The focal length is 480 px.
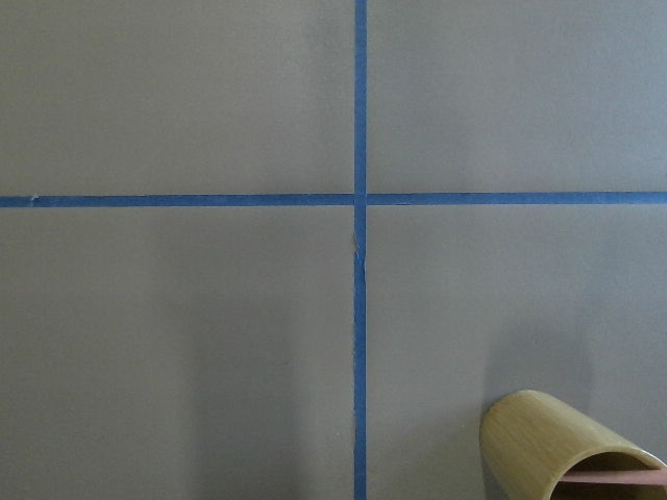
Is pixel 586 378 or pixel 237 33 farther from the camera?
pixel 237 33

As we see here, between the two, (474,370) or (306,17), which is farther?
(306,17)

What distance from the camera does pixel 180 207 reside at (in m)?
0.415

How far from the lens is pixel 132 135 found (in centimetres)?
42.1

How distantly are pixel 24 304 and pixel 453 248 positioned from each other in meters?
0.371

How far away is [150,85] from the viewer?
0.424 metres

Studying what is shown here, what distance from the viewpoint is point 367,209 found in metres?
0.410

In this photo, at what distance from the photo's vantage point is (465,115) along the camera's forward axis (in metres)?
0.413

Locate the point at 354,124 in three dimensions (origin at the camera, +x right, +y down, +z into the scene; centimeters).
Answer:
(1.7, -10.7, 41.6)

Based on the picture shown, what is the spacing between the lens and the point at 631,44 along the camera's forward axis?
41.2 cm

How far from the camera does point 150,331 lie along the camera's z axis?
40.9cm

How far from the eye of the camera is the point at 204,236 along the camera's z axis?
41.3 cm

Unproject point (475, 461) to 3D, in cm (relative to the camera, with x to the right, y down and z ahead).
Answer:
(11.5, 17.4, 39.3)

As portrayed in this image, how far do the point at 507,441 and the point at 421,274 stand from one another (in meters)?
0.140

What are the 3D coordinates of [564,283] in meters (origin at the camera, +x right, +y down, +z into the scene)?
(0.191, 0.029, 0.400)

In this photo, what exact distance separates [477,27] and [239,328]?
331mm

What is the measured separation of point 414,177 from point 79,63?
31.3 centimetres

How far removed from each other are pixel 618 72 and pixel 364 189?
0.785 feet

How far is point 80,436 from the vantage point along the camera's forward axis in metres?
0.405

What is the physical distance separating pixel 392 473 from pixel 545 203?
0.845ft
